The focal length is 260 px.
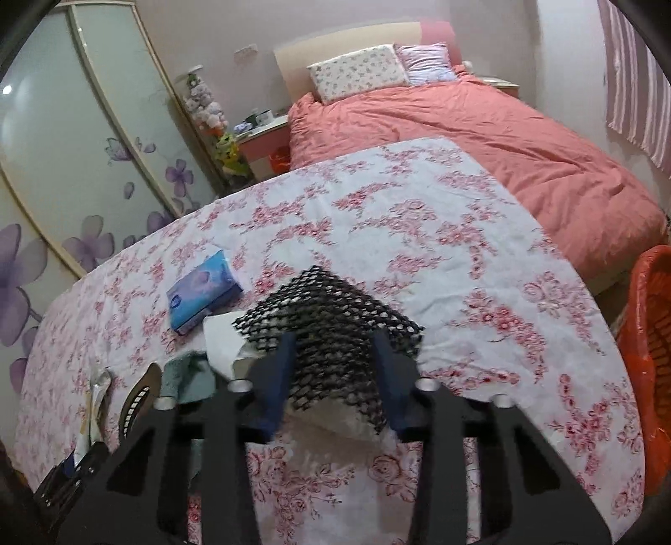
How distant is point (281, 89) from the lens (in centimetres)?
162.7

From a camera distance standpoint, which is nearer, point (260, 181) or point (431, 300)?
point (431, 300)

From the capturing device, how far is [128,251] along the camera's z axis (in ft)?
1.173

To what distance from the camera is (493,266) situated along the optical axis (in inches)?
6.29

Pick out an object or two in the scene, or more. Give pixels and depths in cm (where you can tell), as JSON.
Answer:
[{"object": "coral duvet", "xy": [482, 138], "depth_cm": 78.4}, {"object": "orange basket", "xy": [645, 361]}]

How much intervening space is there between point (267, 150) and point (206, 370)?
1872mm

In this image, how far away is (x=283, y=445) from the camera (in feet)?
0.400

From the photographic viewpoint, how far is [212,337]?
0.503 feet

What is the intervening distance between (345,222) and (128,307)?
28.4 cm

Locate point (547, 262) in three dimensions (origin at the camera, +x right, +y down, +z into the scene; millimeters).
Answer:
(158, -8, 146)

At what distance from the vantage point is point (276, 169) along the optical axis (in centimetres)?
162.7

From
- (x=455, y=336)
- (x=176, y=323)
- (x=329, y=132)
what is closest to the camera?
(x=455, y=336)

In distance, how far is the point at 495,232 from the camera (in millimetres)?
178

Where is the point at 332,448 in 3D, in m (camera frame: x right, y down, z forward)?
(-0.002, 0.094, 0.116)

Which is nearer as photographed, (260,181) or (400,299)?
(400,299)

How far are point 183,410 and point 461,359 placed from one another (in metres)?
0.137

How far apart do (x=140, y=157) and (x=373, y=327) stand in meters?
1.670

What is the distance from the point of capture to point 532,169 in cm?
59.9
